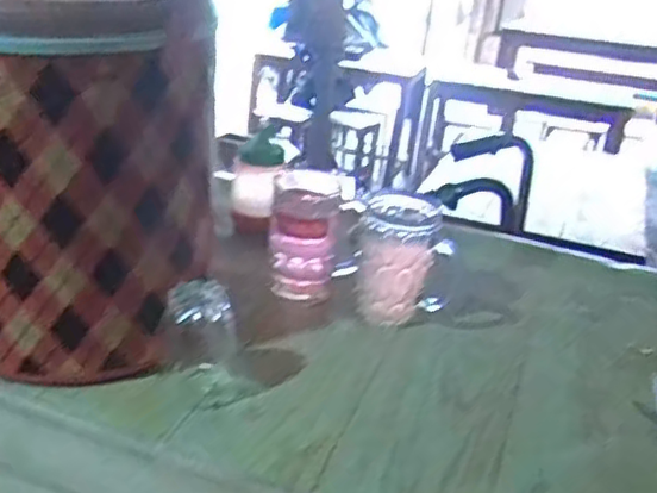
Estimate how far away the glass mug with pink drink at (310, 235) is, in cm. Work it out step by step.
Opposite edges: (311, 169), (298, 301)
Real span ≈ 14.0 cm
Apparent span = sqrt((311 - 298)^2 + (301 - 169)^2) = 133 px
Focal length ≈ 770 px
Distance from the camera = focal length * real span / apparent span = 770 * 14.0 / 133 = 81.1 cm
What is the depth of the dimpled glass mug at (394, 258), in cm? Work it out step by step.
Opposite edges: (394, 190), (394, 326)
Real span ≈ 14.0 cm
Apparent span = 326 - 190 = 136 px
Distance from the camera = focal length * real span / apparent span = 770 * 14.0 / 136 = 79.3 cm
